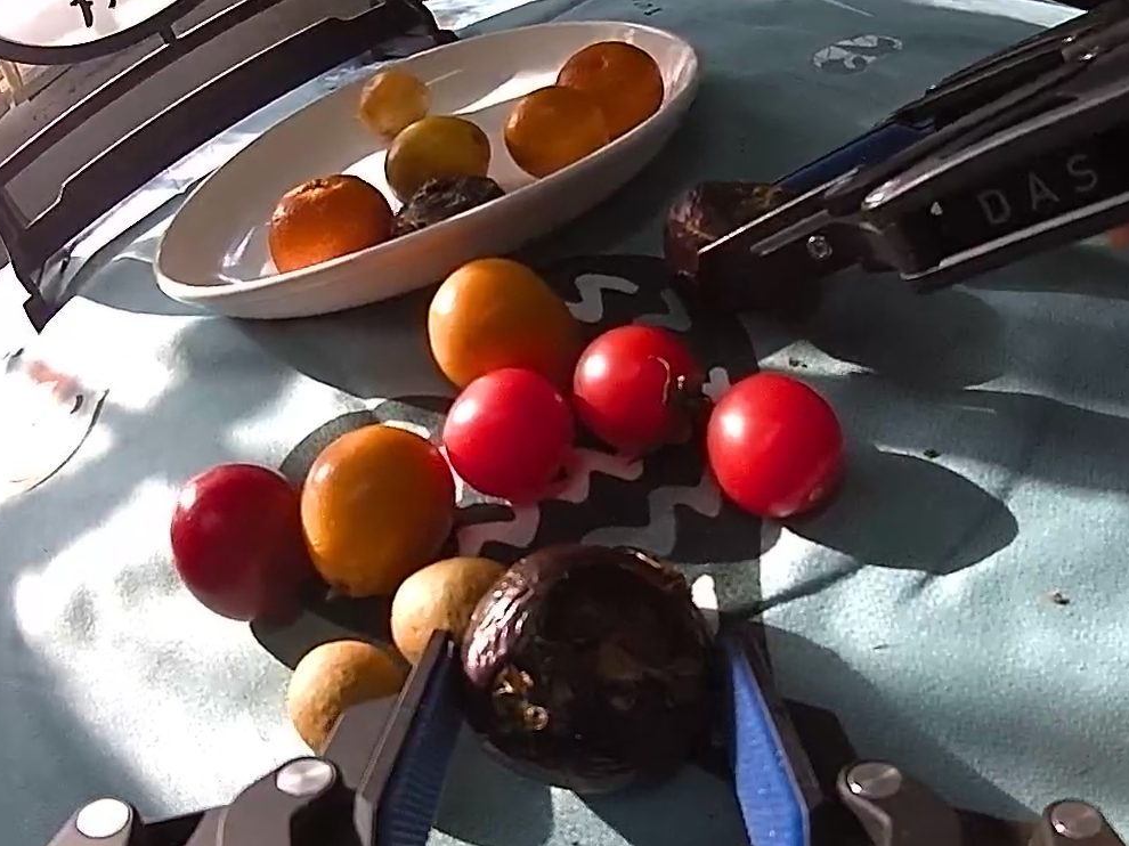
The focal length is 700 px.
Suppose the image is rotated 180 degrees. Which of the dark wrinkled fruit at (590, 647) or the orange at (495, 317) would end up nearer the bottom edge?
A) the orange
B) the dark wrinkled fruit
A) the orange

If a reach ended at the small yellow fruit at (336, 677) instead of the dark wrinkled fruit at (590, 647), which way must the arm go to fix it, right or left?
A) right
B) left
A) right

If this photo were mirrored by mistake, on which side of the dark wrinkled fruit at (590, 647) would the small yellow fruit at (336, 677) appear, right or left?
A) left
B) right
B) right

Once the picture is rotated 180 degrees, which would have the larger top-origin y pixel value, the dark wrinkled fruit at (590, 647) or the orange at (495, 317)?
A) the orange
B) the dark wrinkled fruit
A) the orange

